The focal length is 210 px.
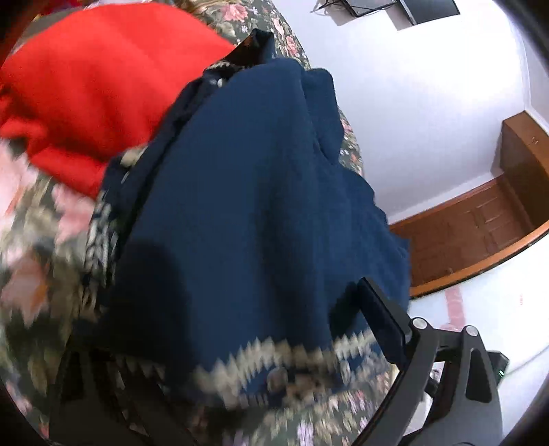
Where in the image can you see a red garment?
(88, 86)

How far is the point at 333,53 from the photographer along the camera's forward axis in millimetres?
883

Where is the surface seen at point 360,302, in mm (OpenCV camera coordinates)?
(48, 45, 104)

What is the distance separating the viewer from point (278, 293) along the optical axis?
0.076 metres

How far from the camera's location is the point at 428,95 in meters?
0.955

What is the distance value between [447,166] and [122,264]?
221.2 cm

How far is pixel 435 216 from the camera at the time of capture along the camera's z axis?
1678mm

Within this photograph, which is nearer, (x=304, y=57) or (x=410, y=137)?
(x=304, y=57)

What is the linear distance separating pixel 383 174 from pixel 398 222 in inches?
25.61

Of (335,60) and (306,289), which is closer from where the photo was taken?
(306,289)

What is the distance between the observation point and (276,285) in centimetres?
7.6

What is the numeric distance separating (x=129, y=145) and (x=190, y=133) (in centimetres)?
3.8

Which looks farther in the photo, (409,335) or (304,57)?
(304,57)

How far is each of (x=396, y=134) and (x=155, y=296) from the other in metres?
1.689

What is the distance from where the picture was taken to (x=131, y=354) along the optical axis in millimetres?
51

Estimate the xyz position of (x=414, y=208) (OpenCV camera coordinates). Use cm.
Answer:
(150.4, -13.4, 189.7)

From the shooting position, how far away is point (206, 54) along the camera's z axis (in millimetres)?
123

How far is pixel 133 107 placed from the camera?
0.068 meters
